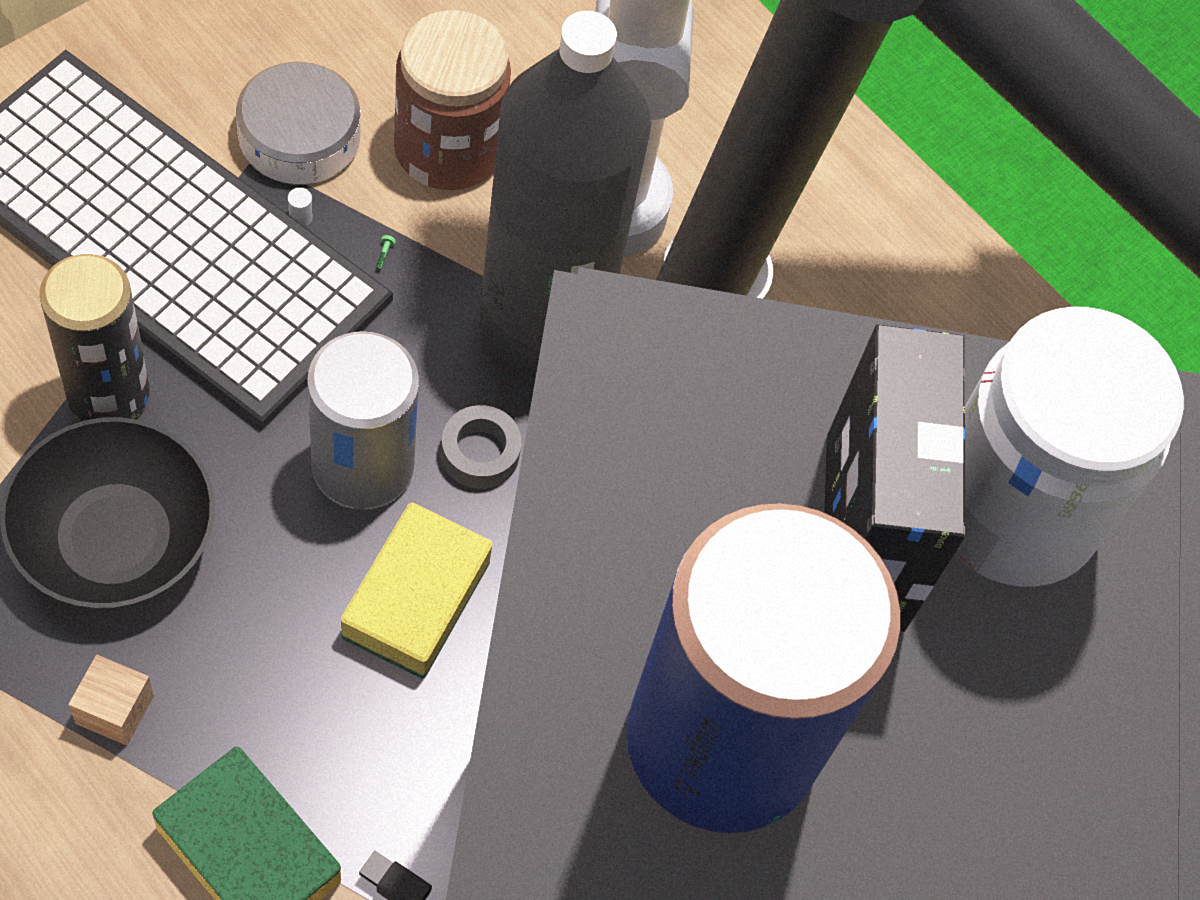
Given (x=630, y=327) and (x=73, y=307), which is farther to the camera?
(x=73, y=307)

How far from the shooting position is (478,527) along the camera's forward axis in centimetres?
132.1

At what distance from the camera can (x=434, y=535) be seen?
1.280 metres

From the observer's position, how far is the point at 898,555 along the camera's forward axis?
0.660 meters

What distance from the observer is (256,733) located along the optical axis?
4.081ft

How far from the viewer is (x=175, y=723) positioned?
4.073 ft

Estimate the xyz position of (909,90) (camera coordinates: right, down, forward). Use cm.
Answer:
(39.7, -46.1, 263.2)

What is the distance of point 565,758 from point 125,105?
0.871m

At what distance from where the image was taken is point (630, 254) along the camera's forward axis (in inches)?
55.96

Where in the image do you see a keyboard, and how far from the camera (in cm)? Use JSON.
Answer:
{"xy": [176, 237], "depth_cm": 137.9}

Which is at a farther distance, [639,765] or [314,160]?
[314,160]

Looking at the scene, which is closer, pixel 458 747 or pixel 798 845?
pixel 798 845

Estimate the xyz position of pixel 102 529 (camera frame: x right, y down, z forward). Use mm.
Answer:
(-313, 50, 1289)

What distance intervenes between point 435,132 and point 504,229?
6.10 inches

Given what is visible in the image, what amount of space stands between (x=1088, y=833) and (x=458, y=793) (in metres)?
0.609

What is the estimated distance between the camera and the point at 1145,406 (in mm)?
656

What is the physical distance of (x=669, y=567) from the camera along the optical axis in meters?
0.718

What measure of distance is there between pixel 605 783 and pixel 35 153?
34.21 inches

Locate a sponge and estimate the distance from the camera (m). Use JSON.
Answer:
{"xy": [416, 590], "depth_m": 1.262}
